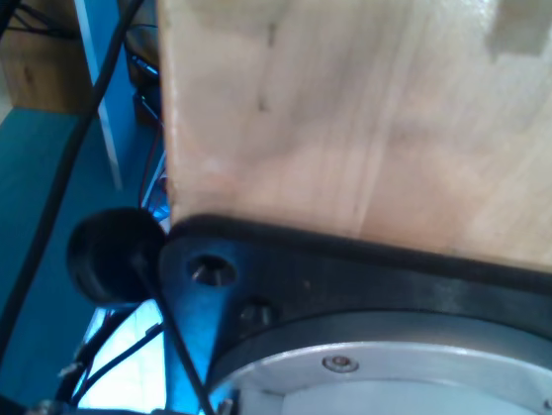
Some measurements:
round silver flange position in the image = column 414, row 392
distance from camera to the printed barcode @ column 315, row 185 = printed barcode not visible
